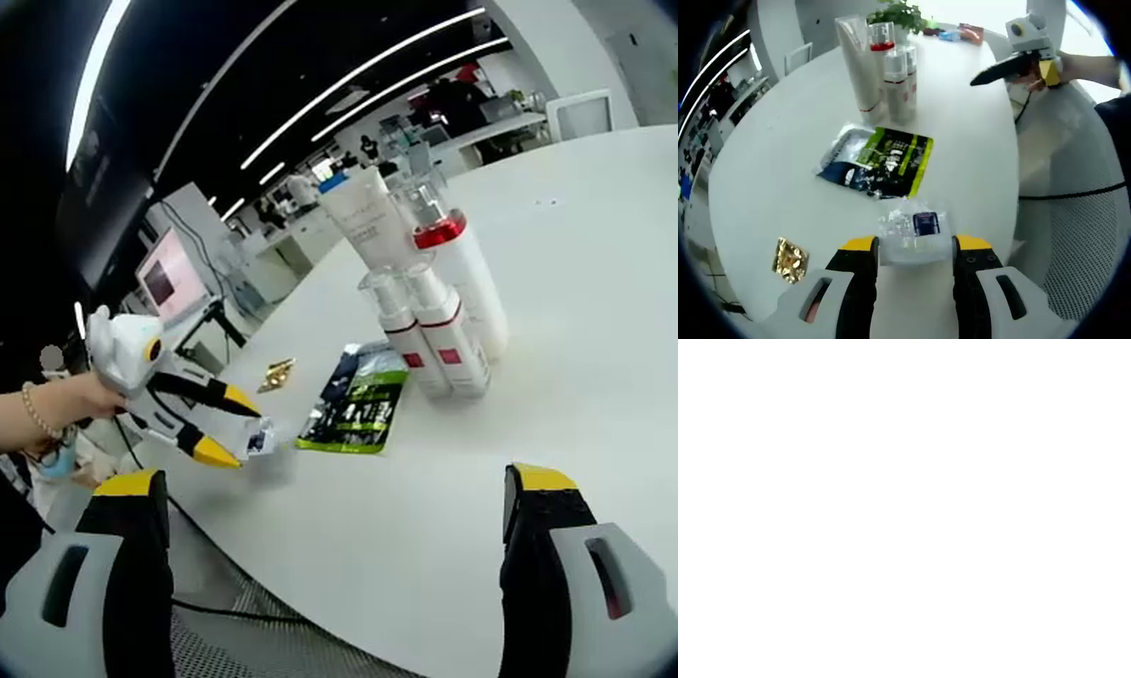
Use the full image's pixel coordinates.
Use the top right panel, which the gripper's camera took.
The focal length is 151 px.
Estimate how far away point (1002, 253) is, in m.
0.14
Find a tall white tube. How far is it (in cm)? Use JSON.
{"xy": [855, 66], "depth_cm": 15.8}
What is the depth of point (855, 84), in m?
0.18
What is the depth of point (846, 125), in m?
0.26
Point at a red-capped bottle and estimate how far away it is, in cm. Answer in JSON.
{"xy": [882, 44], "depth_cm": 17.1}
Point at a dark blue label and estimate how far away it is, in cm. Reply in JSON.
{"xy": [917, 232], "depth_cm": 12.4}
